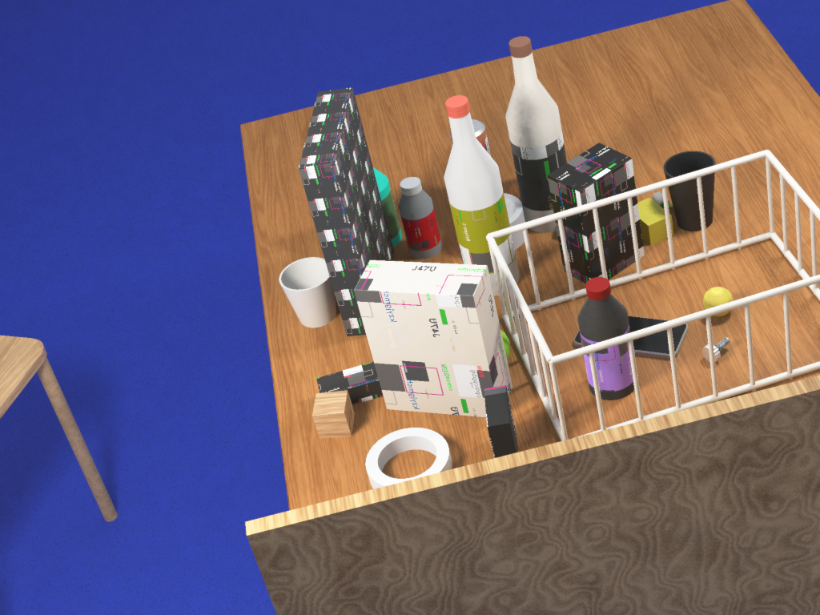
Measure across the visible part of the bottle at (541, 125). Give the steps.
Physical span ≈ 7.4 cm
Edge pixels: (509, 131), (560, 122)
Span in the image = √((560 - 509)² + (131 - 122)²) = 52 px
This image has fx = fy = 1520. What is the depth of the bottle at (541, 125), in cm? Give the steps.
Distance from the camera = focal length · physical span / span in the image = 1520 · 7.4 / 52 = 216.3 cm
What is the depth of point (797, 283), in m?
1.827
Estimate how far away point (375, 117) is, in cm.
261.9
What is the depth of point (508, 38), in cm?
436.5
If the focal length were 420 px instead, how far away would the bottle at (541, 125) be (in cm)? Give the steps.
Distance from the camera = focal length · physical span / span in the image = 420 · 7.4 / 52 = 59.8 cm
